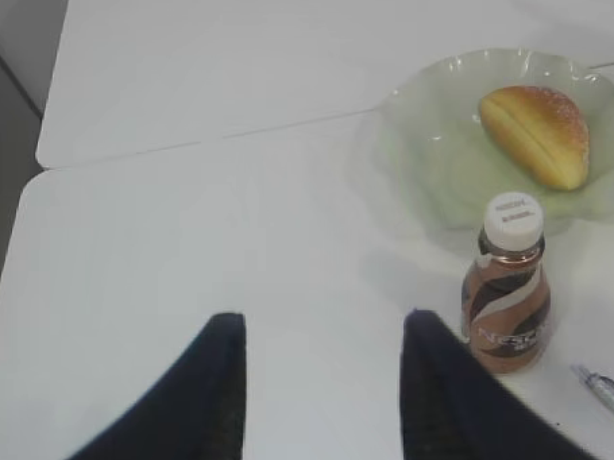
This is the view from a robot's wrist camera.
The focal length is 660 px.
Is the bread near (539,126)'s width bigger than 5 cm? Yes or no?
Yes
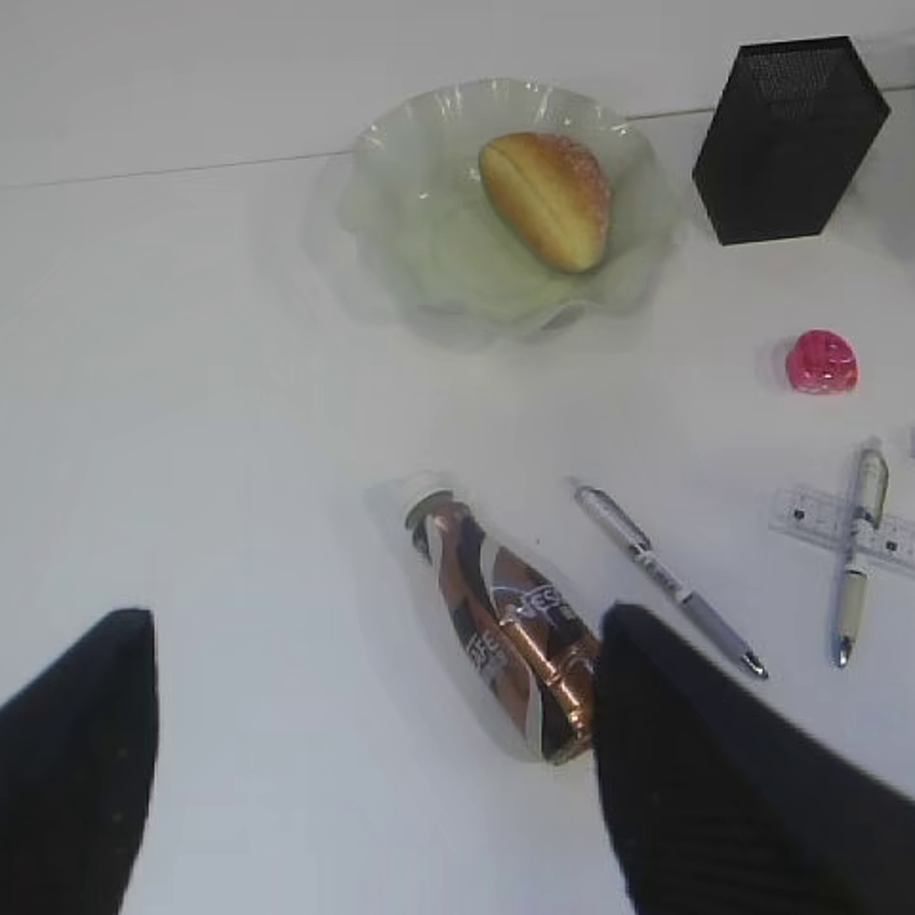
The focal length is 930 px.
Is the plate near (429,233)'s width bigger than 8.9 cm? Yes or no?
Yes
